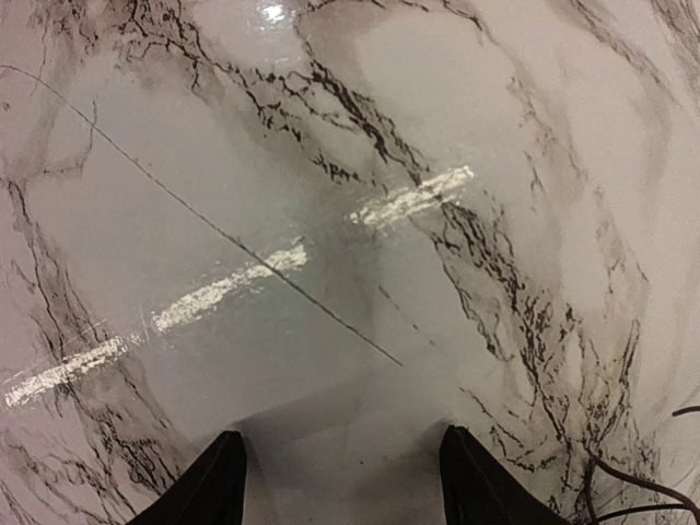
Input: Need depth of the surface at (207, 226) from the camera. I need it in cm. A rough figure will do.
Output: Approximately 9 centimeters
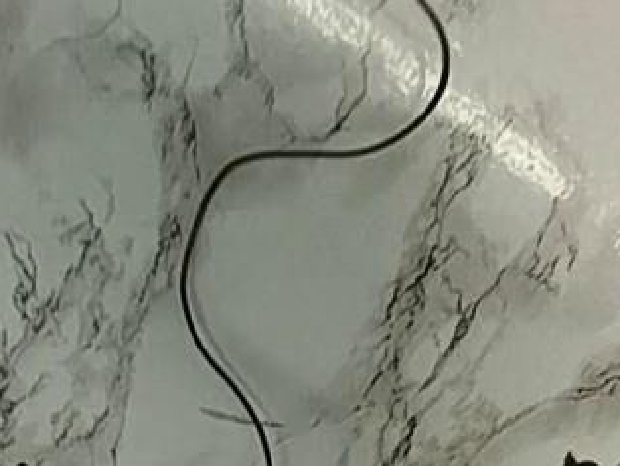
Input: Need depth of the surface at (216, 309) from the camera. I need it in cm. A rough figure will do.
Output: Approximately 21 centimeters
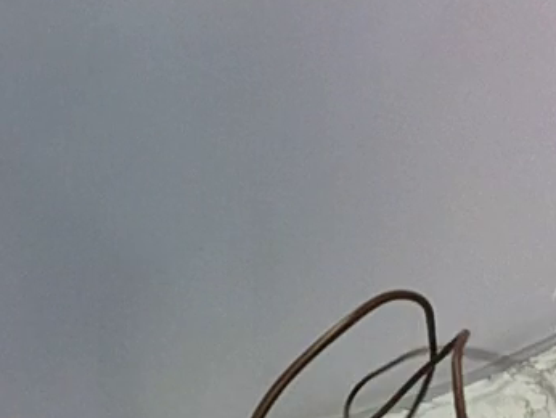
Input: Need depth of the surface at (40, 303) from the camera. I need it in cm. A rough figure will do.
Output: Approximately 58 centimeters
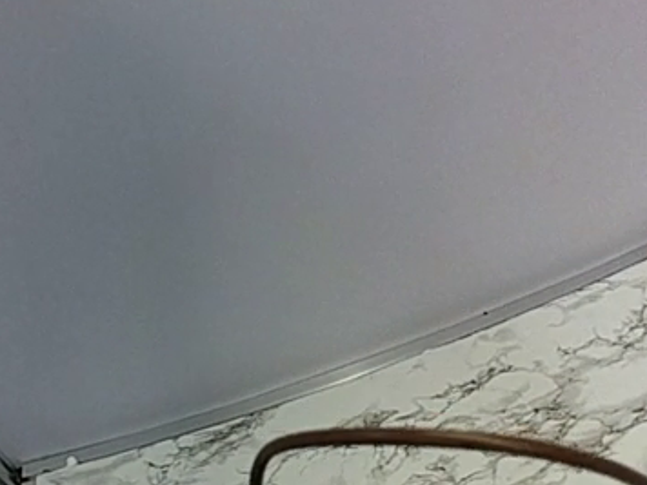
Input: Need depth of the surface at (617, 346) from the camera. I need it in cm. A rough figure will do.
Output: Approximately 66 centimeters
